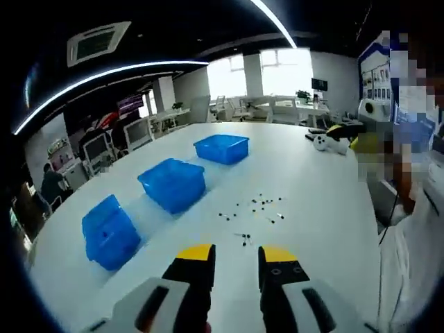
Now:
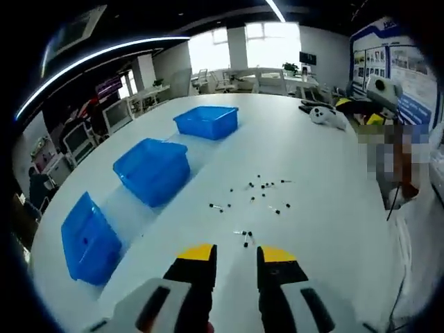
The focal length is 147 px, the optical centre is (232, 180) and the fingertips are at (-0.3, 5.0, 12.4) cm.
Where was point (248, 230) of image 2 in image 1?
[246, 233]
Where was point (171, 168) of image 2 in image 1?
[190, 184]
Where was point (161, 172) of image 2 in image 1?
[183, 185]
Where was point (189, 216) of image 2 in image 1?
[201, 222]
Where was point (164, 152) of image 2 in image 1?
[185, 171]
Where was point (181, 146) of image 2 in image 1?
[199, 167]
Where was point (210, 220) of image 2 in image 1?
[218, 226]
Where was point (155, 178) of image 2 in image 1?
[177, 189]
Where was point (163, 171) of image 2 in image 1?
[184, 185]
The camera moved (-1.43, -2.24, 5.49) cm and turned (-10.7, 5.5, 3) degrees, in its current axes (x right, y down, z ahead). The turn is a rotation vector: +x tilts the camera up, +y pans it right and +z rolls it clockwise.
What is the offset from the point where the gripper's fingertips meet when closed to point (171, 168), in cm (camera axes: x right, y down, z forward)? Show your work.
In image 1: (190, 184)
Lens distortion: too large to triangulate
Depth ~ 23.2 cm
Right of the camera ~ -10.3 cm
Down from the camera ~ -2.1 cm
Offset = (right, down, depth) - fingertips = (-10.3, -2.1, 23.2) - (-0.3, 5.0, 12.4) = (-10.0, -7.1, 10.8) cm
Is that point where the fingertips would close? no
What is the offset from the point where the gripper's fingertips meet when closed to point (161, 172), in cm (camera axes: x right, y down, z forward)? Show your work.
In image 1: (183, 185)
Lens distortion: too large to triangulate
Depth ~ 21.5 cm
Right of the camera ~ -11.3 cm
Down from the camera ~ -1.3 cm
Offset = (right, down, depth) - fingertips = (-11.3, -1.3, 21.5) - (-0.3, 5.0, 12.4) = (-11.0, -6.3, 9.1) cm
Is that point where the fingertips would close? no
